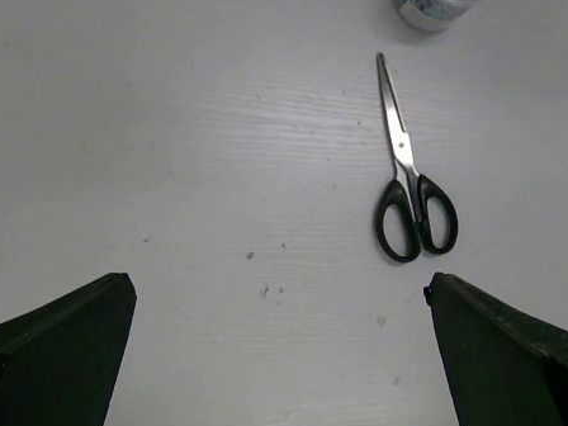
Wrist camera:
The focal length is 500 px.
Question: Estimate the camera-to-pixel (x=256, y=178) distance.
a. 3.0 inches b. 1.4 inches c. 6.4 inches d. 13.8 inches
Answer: d

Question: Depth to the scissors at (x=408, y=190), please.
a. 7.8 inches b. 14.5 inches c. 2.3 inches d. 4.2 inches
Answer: b

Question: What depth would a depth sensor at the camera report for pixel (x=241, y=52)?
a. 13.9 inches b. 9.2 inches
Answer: a

